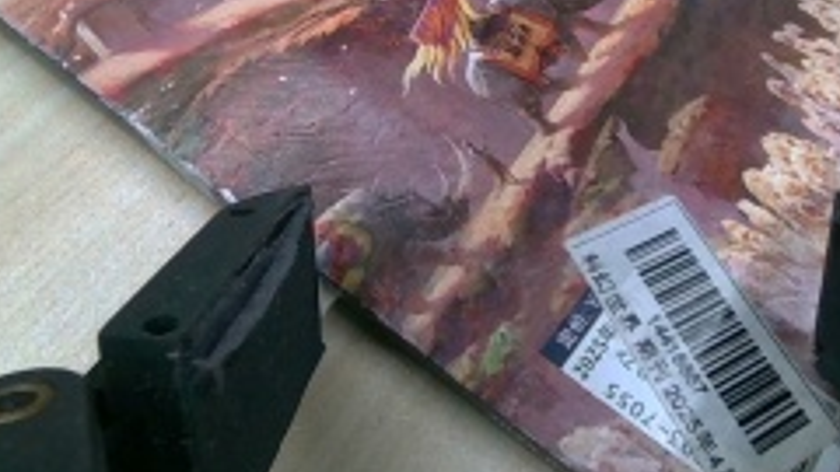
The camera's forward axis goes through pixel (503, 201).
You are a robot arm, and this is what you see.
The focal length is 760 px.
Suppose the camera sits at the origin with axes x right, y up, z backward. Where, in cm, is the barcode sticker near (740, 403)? [3.7, -3.2, -11.8]
